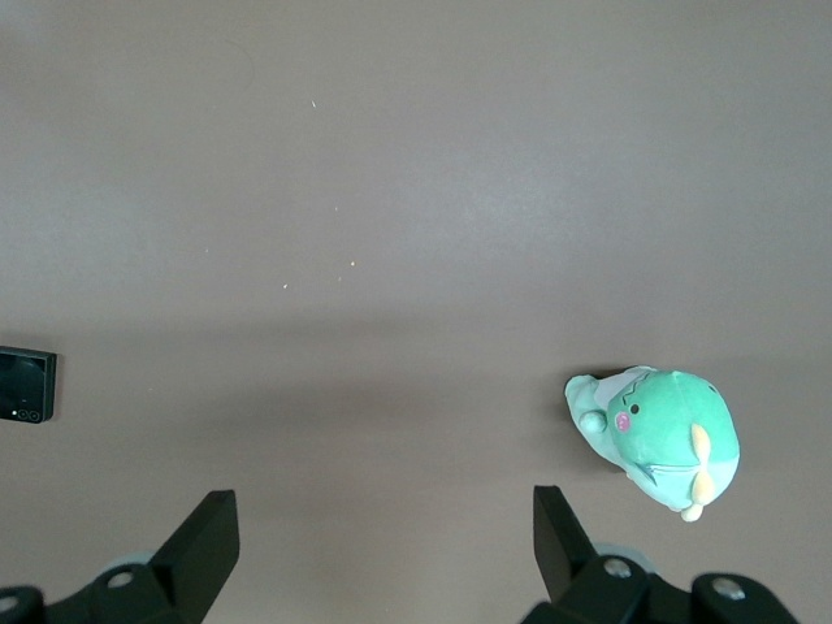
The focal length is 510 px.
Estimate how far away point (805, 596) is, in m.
0.60
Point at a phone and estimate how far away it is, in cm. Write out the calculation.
Pixel: (25, 385)
Endpoints: (28, 350), (28, 421)
Apparent span = 421 - 350 = 71 px
Physical span ~ 8.5 cm
Depth = focal length * physical span / apparent span = 510 * 8.5 / 71 = 61.1 cm
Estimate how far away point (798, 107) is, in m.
0.53
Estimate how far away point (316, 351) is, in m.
0.58
